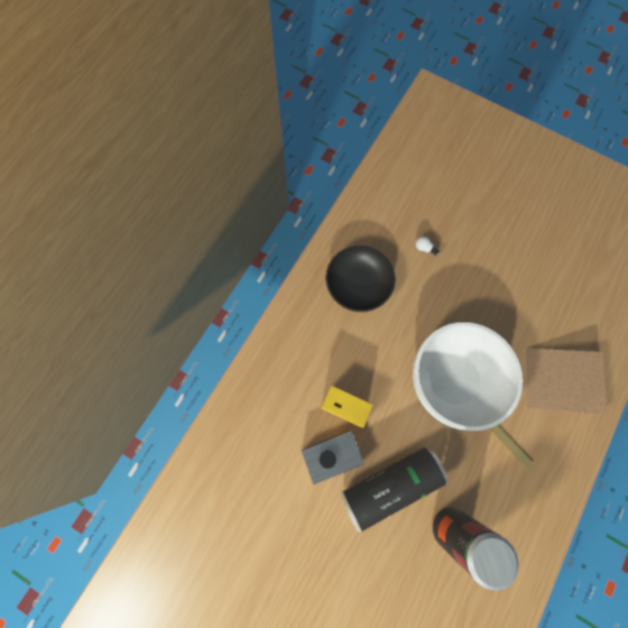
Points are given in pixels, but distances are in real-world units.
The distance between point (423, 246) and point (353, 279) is 119 mm.
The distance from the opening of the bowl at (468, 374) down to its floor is 53 mm.
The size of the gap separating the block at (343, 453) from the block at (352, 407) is 11 mm.
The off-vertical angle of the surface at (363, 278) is 90°.
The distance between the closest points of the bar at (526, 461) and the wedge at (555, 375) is 52 mm.
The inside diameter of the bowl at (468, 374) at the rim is 134 mm.
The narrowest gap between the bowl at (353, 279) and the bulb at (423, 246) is 59 mm.
